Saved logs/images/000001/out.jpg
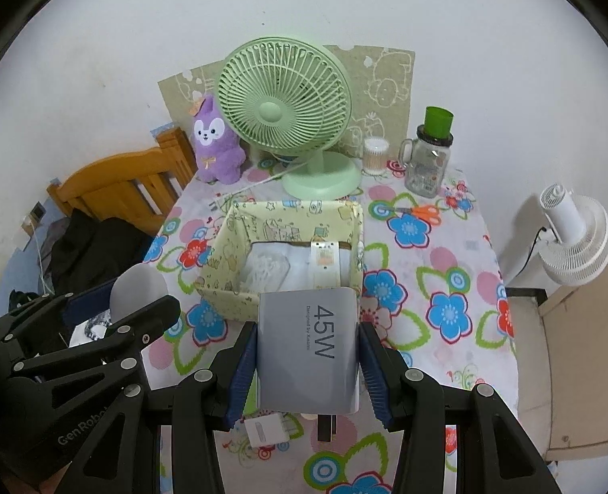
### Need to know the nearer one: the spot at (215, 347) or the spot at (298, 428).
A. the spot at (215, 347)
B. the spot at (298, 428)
B. the spot at (298, 428)

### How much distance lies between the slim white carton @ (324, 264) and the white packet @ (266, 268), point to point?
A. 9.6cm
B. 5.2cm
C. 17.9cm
A. 9.6cm

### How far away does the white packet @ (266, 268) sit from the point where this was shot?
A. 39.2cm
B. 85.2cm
A. 39.2cm

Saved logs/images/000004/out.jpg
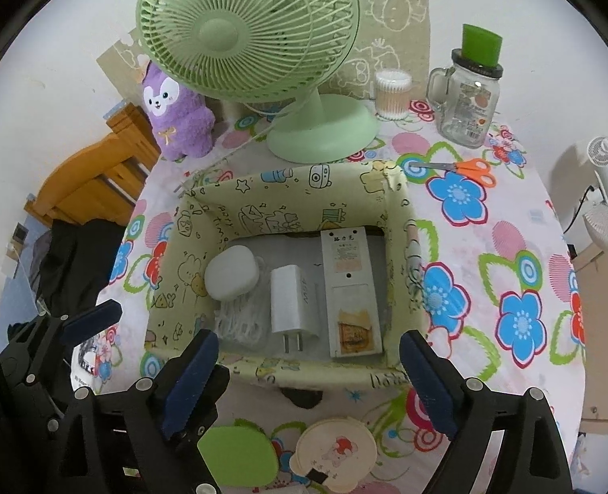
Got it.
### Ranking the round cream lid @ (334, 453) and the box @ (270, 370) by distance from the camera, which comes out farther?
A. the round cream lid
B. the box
A. the round cream lid

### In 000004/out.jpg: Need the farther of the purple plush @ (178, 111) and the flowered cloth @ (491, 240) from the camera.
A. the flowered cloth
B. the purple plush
B. the purple plush

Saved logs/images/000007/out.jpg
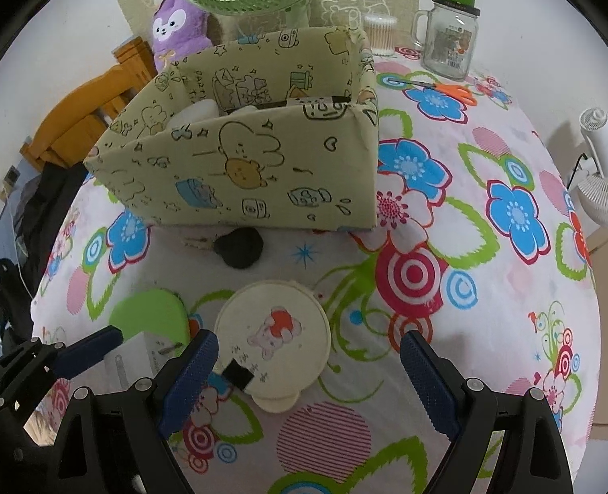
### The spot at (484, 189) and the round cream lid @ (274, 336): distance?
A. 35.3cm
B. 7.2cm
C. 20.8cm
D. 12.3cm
C. 20.8cm

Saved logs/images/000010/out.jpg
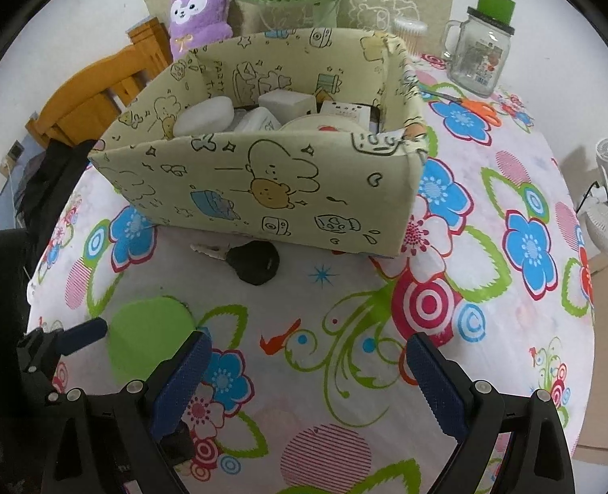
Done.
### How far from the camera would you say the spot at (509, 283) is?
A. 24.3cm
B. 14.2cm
B. 14.2cm

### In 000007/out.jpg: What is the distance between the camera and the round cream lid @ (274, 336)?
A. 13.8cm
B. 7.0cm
A. 13.8cm

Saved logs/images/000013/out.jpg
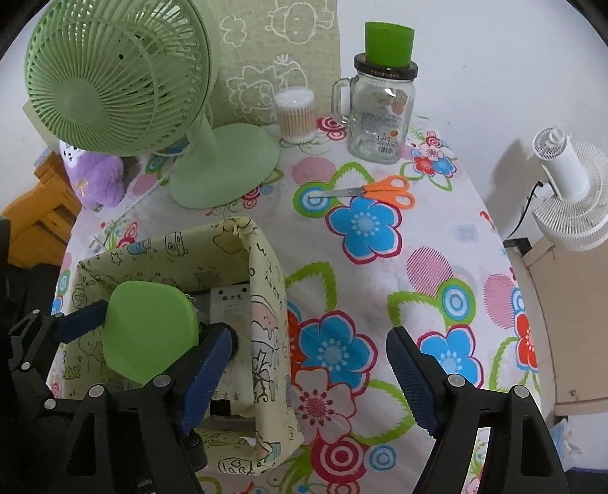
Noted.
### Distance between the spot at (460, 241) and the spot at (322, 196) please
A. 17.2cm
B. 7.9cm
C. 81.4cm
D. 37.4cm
A. 17.2cm

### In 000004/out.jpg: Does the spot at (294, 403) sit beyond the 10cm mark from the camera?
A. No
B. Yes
B. Yes

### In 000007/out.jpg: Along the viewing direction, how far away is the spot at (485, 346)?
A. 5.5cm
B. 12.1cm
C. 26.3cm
B. 12.1cm

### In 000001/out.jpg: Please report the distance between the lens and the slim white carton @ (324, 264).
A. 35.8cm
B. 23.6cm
A. 35.8cm

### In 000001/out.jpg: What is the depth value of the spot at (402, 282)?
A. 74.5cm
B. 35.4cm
B. 35.4cm

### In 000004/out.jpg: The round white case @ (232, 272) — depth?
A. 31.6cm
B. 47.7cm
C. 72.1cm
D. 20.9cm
D. 20.9cm

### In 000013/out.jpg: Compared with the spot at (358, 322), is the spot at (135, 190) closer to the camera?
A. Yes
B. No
B. No

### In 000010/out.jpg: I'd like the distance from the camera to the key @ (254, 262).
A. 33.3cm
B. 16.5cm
B. 16.5cm

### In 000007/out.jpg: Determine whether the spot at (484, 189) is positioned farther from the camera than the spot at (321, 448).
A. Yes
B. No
A. Yes

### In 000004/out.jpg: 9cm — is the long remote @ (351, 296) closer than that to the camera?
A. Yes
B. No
B. No

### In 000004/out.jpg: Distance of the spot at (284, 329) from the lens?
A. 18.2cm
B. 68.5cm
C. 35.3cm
A. 18.2cm

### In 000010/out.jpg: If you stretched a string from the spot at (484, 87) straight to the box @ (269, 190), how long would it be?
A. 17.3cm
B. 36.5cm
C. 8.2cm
B. 36.5cm

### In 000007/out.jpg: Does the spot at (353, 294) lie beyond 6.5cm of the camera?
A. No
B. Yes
B. Yes

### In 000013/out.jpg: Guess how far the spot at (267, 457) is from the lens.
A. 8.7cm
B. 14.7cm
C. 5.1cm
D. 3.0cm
A. 8.7cm

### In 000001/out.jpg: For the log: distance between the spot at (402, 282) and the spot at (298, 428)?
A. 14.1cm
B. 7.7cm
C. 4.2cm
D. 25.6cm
D. 25.6cm

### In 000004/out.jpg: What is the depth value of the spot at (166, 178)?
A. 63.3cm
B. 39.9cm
B. 39.9cm

